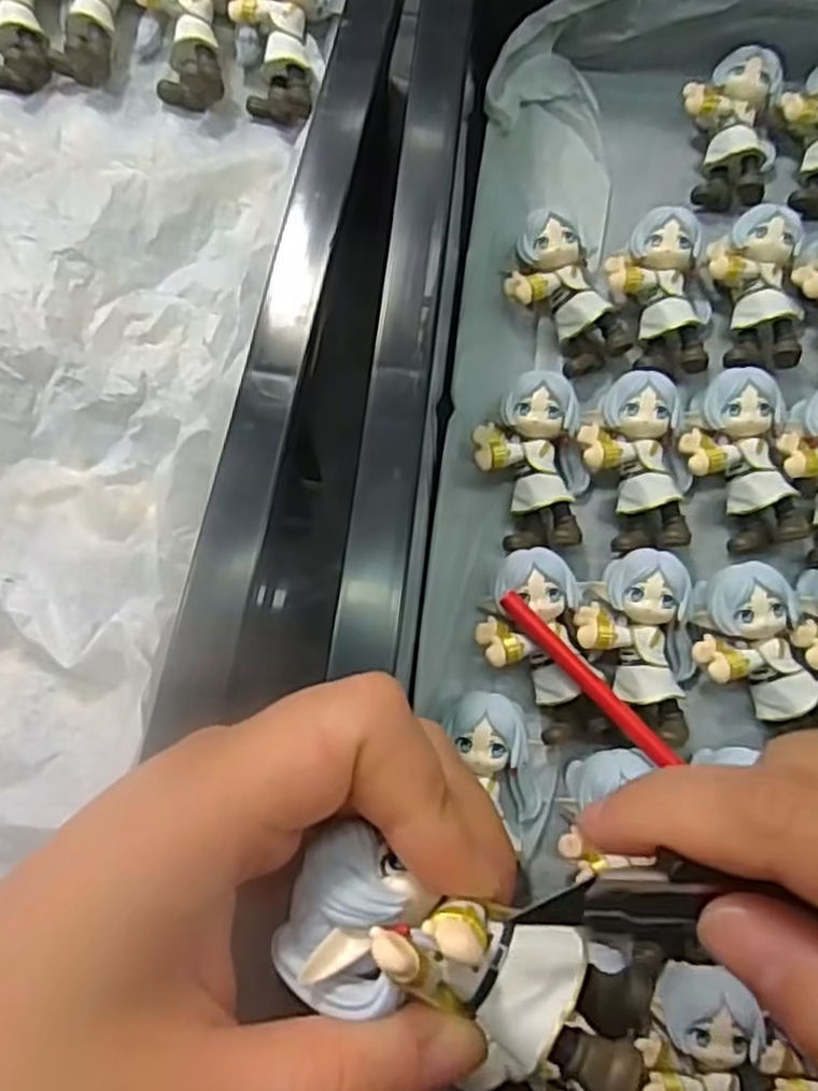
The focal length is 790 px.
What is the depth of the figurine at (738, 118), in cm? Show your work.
Opposite edges: (731, 53), (731, 211)
True size ≈ 6.3 cm
Apparent size = 211 − 53 = 158 px
Depth = focal length × true size / apparent size = 790 × 6.3 / 158 = 31.5 cm
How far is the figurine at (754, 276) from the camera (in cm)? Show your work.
Opposite edges: (762, 203), (764, 368)
True size ≈ 6.1 cm
Apparent size = √((764 − 762)² + (368 − 203)²) = 165 px
Depth = focal length × true size / apparent size = 790 × 6.1 / 165 = 29.2 cm
